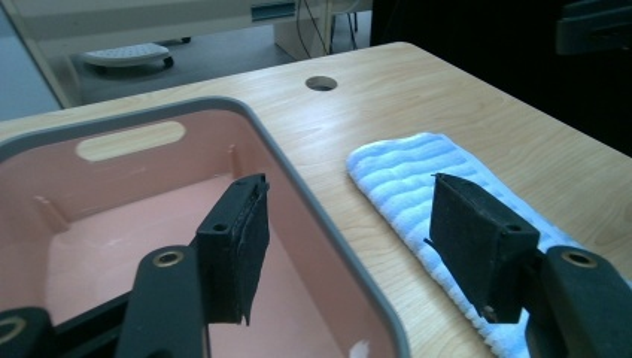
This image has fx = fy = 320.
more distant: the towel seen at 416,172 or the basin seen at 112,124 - the towel
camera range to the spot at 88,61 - 160 cm
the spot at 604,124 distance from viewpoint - 88 cm
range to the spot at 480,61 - 112 cm
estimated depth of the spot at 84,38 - 113 cm
